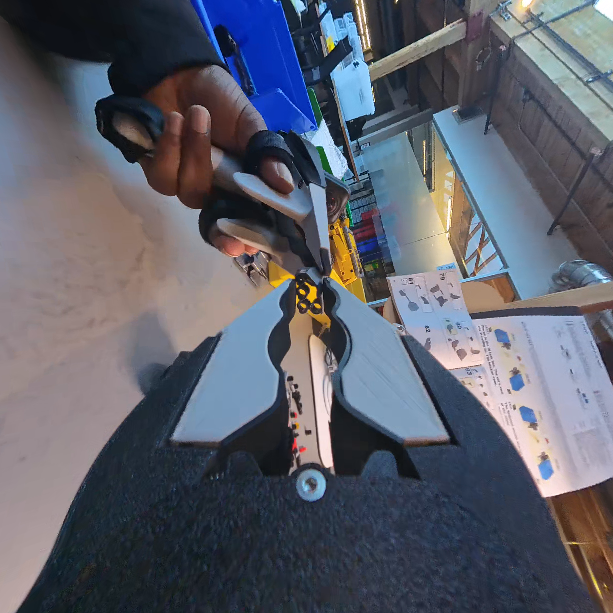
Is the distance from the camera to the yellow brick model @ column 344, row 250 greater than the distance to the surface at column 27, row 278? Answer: yes
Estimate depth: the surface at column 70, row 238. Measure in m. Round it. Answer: 0.17 m
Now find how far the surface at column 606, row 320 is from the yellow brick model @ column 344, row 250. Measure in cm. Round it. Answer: 335 cm
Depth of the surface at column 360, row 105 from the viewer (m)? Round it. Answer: 3.69 m
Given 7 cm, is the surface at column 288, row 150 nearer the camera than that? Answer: no
